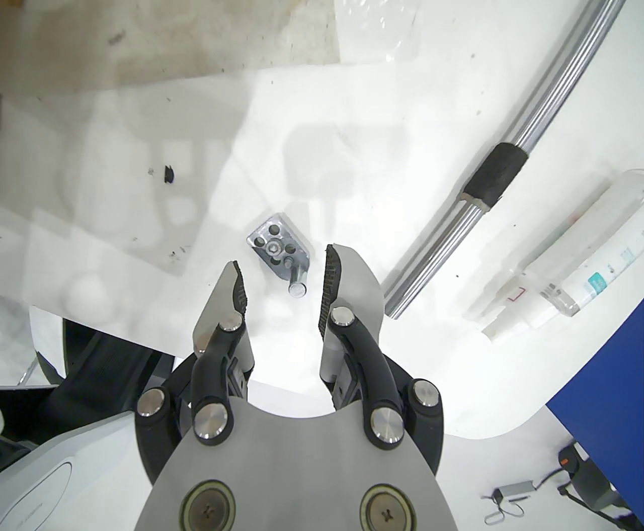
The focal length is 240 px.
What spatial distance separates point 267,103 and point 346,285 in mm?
112

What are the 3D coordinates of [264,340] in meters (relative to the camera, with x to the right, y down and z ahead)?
(-0.035, 0.066, 0.196)

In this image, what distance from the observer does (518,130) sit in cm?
12.4

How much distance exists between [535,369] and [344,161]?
0.254 metres

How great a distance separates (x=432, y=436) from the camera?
69 millimetres

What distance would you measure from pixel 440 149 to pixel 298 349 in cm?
17.6

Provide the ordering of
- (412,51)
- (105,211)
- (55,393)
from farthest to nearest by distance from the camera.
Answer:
(55,393) → (105,211) → (412,51)

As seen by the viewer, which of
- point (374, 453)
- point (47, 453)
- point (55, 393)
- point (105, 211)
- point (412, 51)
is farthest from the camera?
point (55, 393)

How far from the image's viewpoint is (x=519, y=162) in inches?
4.90

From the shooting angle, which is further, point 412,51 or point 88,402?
point 88,402

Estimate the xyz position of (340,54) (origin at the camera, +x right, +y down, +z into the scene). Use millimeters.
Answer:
(18, -109, 124)

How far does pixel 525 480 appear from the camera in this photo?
1.470 m

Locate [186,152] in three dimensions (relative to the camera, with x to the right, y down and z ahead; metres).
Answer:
(-0.072, -0.063, 0.144)

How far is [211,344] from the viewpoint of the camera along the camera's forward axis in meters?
0.075

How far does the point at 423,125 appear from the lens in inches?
5.34

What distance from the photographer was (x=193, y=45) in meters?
0.123

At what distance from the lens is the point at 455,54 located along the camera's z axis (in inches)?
4.77

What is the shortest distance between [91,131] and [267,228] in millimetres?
119

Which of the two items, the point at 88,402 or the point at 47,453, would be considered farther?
the point at 88,402

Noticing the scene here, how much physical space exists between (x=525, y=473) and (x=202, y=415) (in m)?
2.495

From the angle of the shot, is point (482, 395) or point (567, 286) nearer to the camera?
point (567, 286)

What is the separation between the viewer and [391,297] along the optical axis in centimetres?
16.5

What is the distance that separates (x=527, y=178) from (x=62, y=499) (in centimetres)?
71.2
